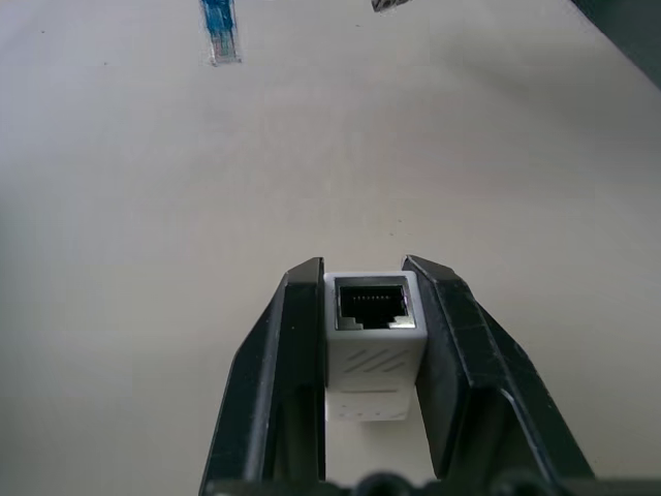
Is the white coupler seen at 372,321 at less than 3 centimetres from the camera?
no
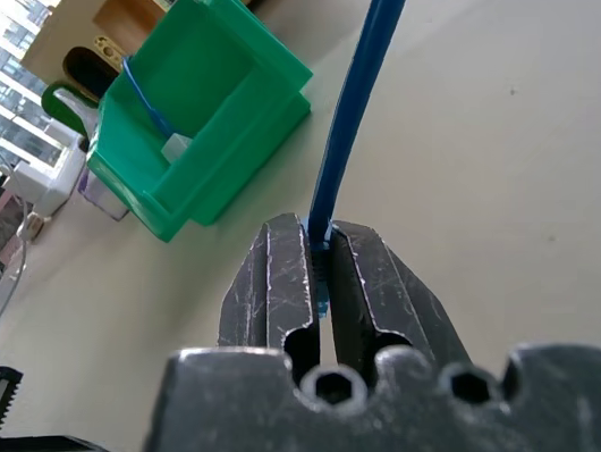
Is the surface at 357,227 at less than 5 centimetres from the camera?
no
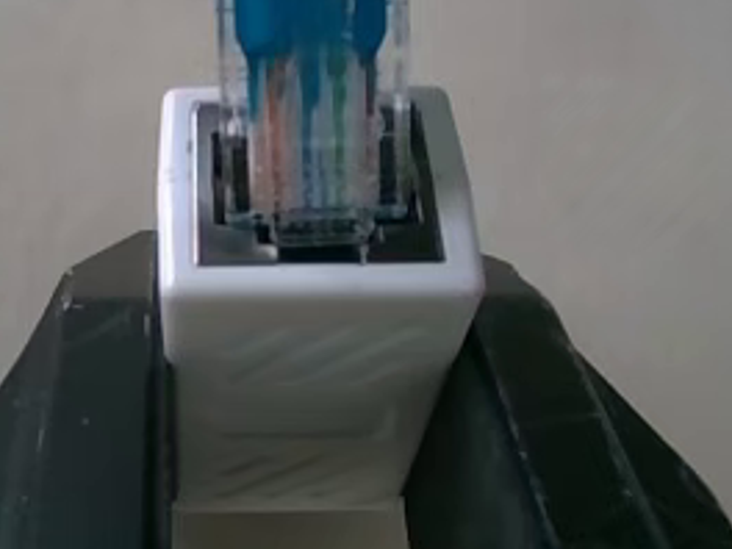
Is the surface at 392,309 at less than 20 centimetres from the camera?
yes
